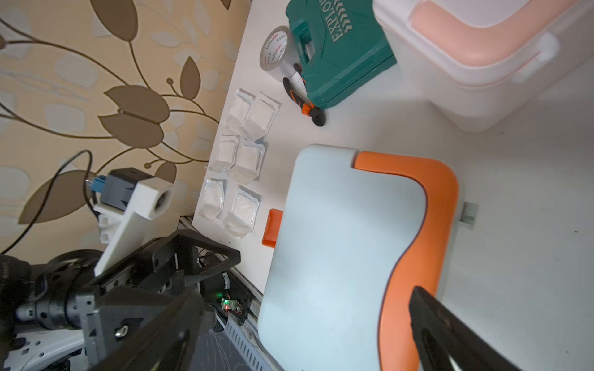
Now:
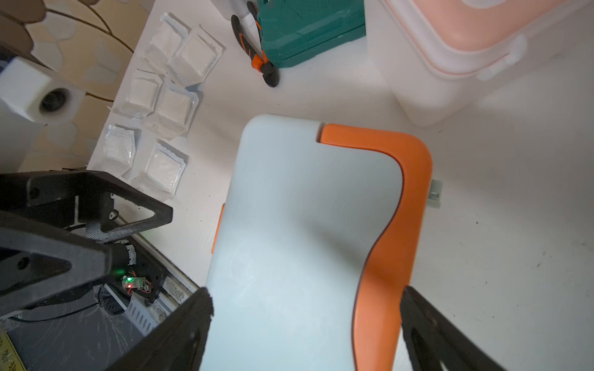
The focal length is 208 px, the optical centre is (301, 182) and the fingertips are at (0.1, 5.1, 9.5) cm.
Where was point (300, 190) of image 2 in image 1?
[344, 212]
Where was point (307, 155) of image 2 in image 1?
[345, 180]
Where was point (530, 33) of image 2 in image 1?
[557, 30]
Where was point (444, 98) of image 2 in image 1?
[482, 106]
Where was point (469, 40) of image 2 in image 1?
[487, 55]
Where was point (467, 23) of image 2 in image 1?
[480, 42]
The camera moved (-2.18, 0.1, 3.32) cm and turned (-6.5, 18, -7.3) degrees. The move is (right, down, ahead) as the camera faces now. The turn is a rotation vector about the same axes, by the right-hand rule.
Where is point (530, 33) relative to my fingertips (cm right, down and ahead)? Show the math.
In image 1: (557, 30)
Lens distortion: small
With the camera's turn undone = (557, 30) rotated by (6.5, -18, 7.3) degrees = (460, 64)
Disparity in x = 460 - 530 = -70 px
Pixels from centre = 460 - 301 = 159 px
Depth = (focal length × move right - pixels from centre × move ahead) / disparity = (208 × (-2.18) - 159 × 3.32) / (-70) = (-453.44 - 527.88) / (-70) = -981.32 / (-70) = 14.0 cm
Right of the camera ≈ 15.5 cm
Down from the camera ≈ -9.4 cm
Offset = (right, down, depth) - fingertips = (15.5, -9.4, 14.0) - (0.1, 5.1, 9.5) = (15.4, -14.5, 4.5) cm
Would the fingertips close on that exact spot? no
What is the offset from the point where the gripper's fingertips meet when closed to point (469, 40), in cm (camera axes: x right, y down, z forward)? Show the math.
In image 1: (487, 55)
Lens distortion: small
With the camera's turn undone = (487, 55) rotated by (6.5, -18, 7.3) degrees = (413, 69)
Disparity in x = 413 - 469 = -56 px
Pixels from centre = 413 - 301 = 112 px
Depth = (focal length × move right - pixels from centre × move ahead) / disparity = (208 × (-2.18) - 112 × 3.32) / (-56) = (-453.44 - 371.84) / (-56) = -825.28 / (-56) = 14.7 cm
Right of the camera ≈ 11.9 cm
Down from the camera ≈ -9.3 cm
Offset = (right, down, depth) - fingertips = (11.9, -9.3, 14.7) - (0.1, 5.1, 9.5) = (11.8, -14.4, 5.2) cm
Would the fingertips close on that exact spot? no
